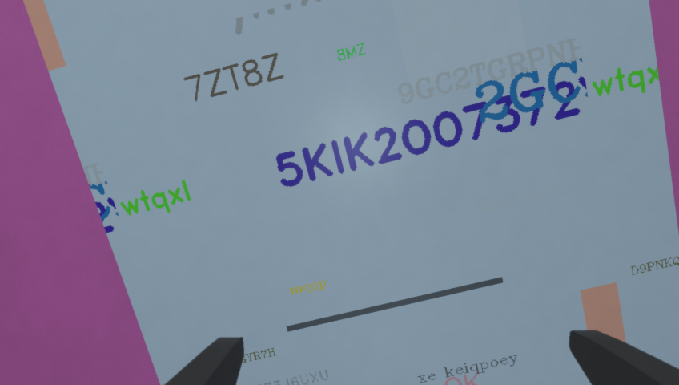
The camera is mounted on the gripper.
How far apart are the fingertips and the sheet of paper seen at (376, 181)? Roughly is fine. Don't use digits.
seven centimetres
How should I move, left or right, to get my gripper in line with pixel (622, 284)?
right
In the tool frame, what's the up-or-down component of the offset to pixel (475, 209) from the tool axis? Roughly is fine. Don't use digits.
two centimetres up
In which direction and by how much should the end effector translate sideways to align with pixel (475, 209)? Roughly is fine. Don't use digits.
three centimetres to the right
